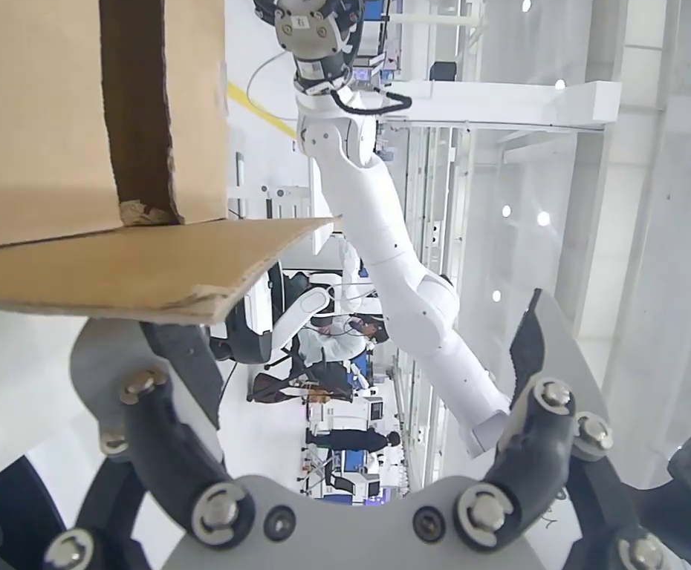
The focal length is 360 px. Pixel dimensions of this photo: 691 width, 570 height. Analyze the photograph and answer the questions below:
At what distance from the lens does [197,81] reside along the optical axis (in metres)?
0.285

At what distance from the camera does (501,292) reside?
23.114ft

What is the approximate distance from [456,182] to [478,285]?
6.982ft

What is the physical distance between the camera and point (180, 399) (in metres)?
0.081

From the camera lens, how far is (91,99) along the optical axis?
0.163 meters

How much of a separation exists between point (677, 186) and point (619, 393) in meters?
3.335

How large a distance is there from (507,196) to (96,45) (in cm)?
750.7

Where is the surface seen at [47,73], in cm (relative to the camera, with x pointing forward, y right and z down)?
(13.8, -12.3, -8.7)

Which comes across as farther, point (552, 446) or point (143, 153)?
point (143, 153)

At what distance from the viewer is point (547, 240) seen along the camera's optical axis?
6.255 metres

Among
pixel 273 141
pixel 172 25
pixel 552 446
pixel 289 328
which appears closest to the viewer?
pixel 552 446

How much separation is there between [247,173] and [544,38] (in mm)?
5774

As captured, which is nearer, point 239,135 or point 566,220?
point 239,135

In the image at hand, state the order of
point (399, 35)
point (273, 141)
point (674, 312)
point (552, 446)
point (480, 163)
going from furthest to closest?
point (480, 163) > point (399, 35) > point (674, 312) > point (273, 141) > point (552, 446)

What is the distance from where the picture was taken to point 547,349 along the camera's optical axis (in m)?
0.088

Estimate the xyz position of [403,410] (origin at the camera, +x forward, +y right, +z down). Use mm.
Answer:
(6473, 1054, 2291)

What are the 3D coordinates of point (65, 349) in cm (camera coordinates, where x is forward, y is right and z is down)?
(36.8, -29.3, 6.7)

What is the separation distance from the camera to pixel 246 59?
2.620 meters

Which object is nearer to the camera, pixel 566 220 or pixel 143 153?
pixel 143 153

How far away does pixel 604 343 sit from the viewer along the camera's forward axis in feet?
19.145

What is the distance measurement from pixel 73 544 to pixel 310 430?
5605mm

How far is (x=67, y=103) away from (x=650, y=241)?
6.958m

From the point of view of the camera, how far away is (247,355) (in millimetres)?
2079
